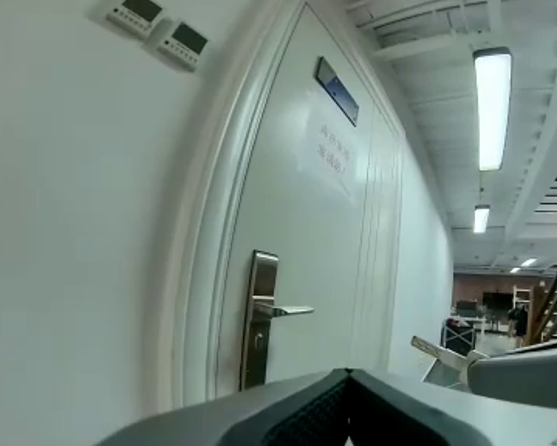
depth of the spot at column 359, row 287 Depth: 0.818 meters.
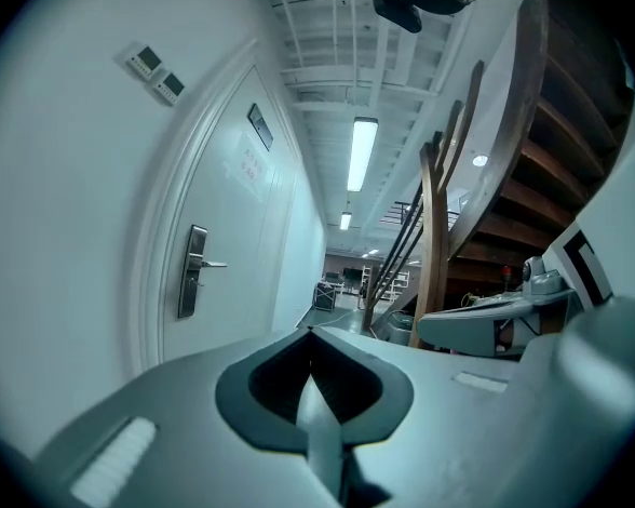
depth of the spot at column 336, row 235 Depth: 3.656 meters.
